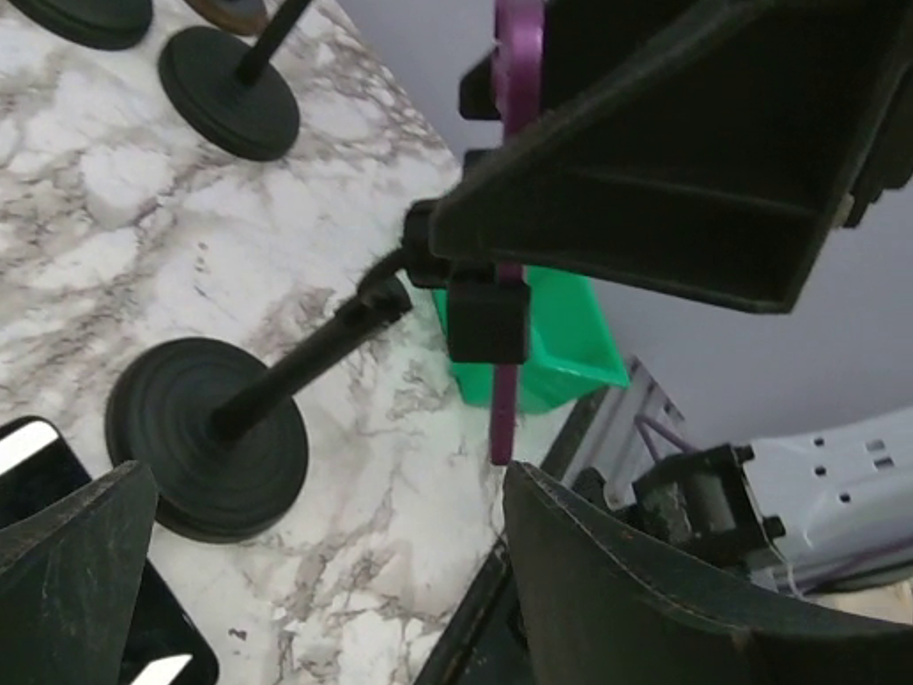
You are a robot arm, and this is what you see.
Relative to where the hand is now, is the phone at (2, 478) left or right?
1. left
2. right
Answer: 1
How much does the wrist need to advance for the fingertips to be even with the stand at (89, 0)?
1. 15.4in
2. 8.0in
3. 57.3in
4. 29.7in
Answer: 1
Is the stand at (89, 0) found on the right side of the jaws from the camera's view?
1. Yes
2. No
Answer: 2
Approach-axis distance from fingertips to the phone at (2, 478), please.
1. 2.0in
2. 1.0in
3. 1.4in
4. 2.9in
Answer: 4
